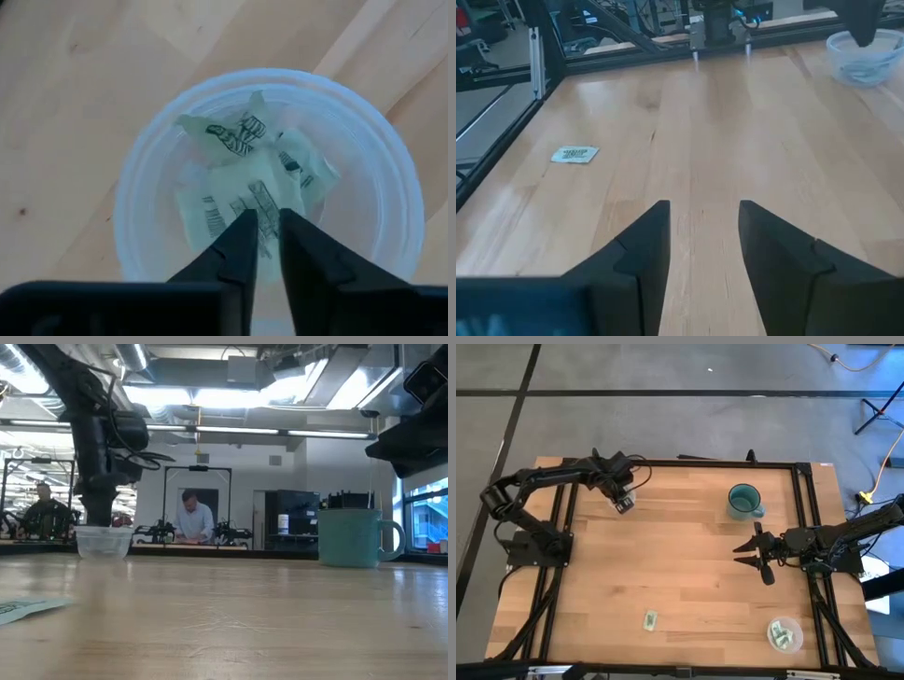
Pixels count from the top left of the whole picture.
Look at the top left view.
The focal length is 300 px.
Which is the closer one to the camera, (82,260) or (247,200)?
(247,200)

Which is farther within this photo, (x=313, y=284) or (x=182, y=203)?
(x=182, y=203)

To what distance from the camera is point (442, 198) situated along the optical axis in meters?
0.149

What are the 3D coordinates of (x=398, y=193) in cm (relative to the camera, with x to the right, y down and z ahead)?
(8.3, 1.2, 14.0)

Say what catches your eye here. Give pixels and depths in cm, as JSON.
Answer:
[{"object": "white-and-green sachet", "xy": [255, 191], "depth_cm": 13.2}]

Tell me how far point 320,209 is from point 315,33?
88mm

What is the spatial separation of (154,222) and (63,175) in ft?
0.198

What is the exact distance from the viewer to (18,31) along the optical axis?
0.540 ft

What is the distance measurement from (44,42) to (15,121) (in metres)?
0.046

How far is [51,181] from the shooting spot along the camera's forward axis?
0.171 metres

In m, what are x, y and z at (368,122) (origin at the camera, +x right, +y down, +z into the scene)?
(0.070, -0.022, 0.143)

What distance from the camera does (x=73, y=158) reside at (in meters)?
0.168

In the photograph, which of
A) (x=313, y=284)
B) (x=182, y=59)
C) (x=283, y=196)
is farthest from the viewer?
(x=182, y=59)

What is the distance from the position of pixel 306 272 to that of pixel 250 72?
106 mm

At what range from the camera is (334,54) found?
14.8cm

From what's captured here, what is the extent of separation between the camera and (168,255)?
0.154m

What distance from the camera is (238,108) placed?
0.496 ft

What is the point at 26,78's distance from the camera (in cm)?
16.7
